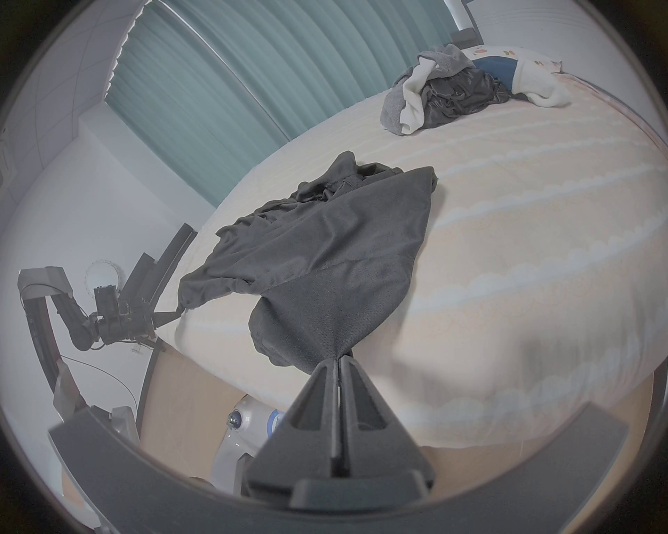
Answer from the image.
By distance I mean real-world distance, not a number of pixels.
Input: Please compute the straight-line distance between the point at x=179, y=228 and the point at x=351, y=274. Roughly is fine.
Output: About 114in.
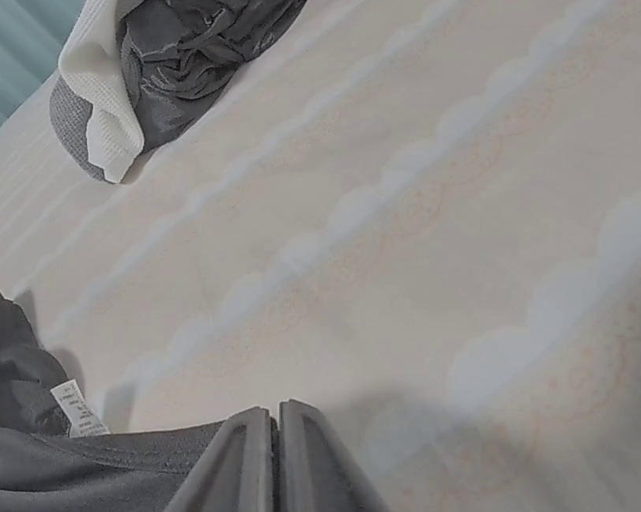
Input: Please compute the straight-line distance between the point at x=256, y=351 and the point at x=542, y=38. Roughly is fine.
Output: About 7in.
